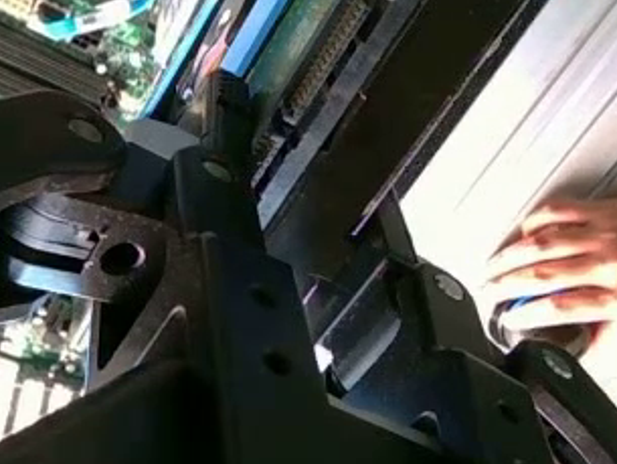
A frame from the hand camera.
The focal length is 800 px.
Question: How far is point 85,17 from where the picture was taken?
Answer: 36 centimetres

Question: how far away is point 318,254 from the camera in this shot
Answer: 15 centimetres

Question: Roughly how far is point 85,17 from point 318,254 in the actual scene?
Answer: 26 centimetres

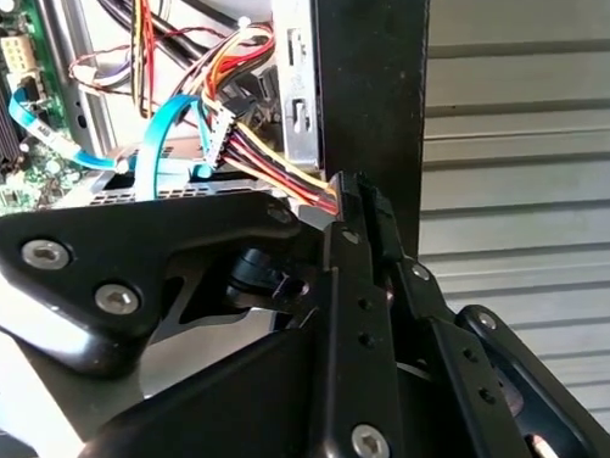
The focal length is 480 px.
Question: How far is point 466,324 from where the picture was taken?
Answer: 12 centimetres

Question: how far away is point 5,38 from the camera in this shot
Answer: 28 centimetres

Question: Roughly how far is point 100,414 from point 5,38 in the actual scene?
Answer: 29 centimetres

